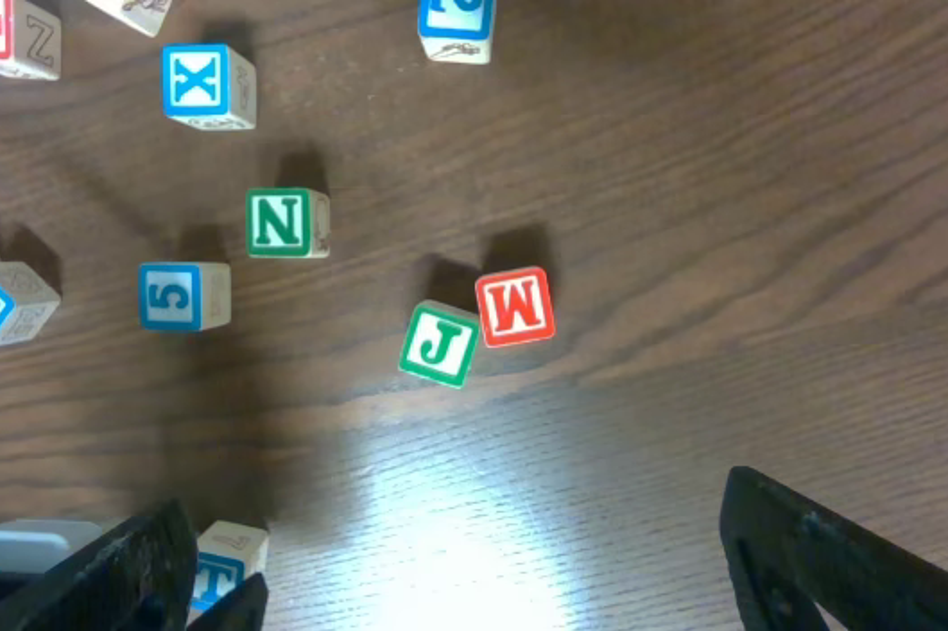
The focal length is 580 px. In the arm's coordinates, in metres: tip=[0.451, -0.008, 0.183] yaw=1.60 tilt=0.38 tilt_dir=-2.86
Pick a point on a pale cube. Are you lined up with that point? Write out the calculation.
Pale cube: pixel (6, 33)
Spot straight below the gripper: (481, 367)
Gap right in the picture: about -0.213 m
Gap up in the picture: about 0.152 m
Picture right, in the arm's axes = (cos(yaw), sin(yaw)) = (cos(1.60), sin(1.60)) = (-0.029, 1.000)
Picture up, in the arm's axes = (-sin(yaw), cos(yaw)) = (-1.000, -0.029)
Move = gap right * picture right + gap up * picture up = -0.213 * (-0.029, 1.000) + 0.152 * (-1.000, -0.029) = (-0.146, -0.217) m
New position = tip + move = (0.451, -0.008) + (-0.146, -0.217) = (0.305, -0.225) m
Distance to move = sqrt((-0.146)^2 + (-0.217)^2) = 0.262 m
Lined up (within 0.02 m)? 0.262 >= 0.02, so no
